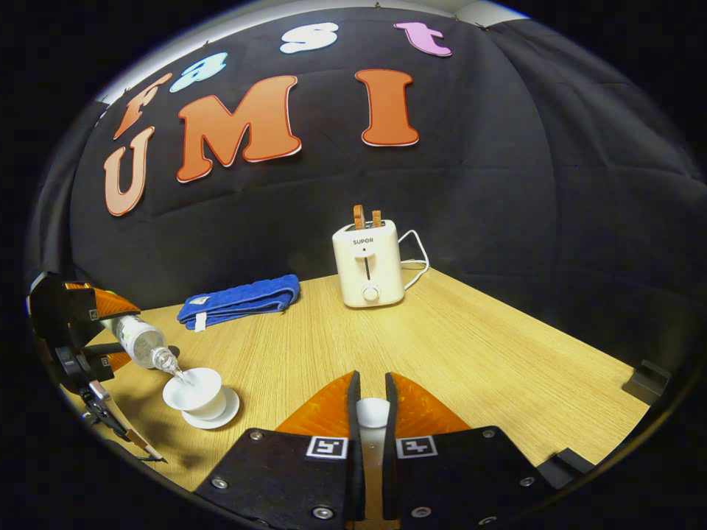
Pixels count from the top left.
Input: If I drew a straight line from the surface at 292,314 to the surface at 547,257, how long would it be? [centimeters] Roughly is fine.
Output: ~76 cm.
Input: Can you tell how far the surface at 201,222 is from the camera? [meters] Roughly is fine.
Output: ~0.59 m.
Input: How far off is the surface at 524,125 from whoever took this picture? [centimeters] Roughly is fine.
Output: ~46 cm.
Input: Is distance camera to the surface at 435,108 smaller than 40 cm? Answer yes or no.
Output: No.
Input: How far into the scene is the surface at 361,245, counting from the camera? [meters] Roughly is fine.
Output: ~0.44 m.
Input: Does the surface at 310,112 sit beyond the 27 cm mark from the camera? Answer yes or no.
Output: Yes.
